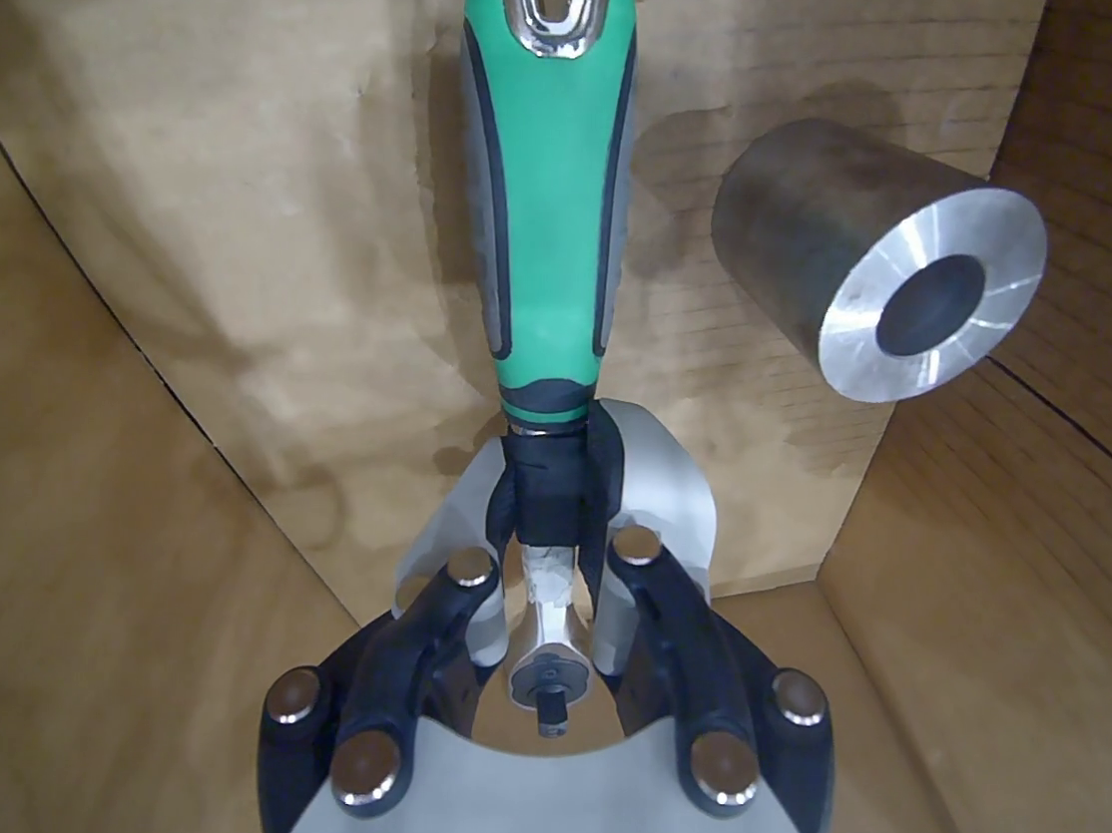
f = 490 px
Placing a thin print of this photo face up on a lightbox and looking down, which side would the metal cylinder near [882, 257] appear on: left or right? Answer: Right
Mirror this picture across its vertical midline: is the metal cylinder near [882, 257] now right or left of centre? Answer: Left
